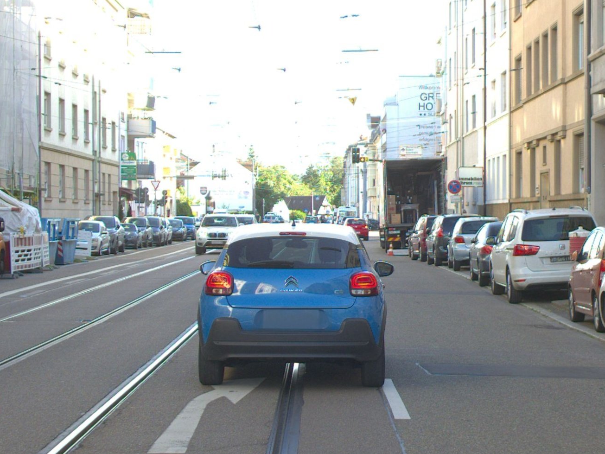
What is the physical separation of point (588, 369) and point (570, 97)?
33.1m

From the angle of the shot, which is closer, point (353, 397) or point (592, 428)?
point (592, 428)

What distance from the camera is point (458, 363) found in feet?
56.6

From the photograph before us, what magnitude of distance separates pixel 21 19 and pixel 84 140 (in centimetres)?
2558

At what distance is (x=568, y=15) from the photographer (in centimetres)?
4941

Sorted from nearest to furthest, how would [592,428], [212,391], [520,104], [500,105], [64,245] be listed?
[592,428] < [212,391] < [64,245] < [520,104] < [500,105]

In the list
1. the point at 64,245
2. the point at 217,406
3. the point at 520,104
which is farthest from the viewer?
the point at 520,104

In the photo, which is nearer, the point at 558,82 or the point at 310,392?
the point at 310,392

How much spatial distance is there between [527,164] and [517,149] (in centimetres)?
273

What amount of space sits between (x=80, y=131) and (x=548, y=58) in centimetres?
3185

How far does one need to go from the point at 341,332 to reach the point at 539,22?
44294 mm

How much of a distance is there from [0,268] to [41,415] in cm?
2641

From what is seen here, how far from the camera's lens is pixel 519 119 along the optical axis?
63.5 m

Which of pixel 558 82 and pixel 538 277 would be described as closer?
pixel 538 277

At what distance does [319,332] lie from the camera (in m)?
13.5

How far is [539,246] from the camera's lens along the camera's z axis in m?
29.0

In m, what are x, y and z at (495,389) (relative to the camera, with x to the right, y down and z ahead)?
(1.80, 1.50, 14.74)

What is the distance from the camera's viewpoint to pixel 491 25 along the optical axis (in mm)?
74507

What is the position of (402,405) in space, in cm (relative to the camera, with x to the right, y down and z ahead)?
(84, 148, 1322)

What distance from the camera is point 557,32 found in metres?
51.8

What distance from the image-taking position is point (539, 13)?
56323 millimetres

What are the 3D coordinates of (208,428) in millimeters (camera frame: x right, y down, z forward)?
(-688, 1465, 11652)

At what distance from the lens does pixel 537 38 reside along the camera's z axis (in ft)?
191
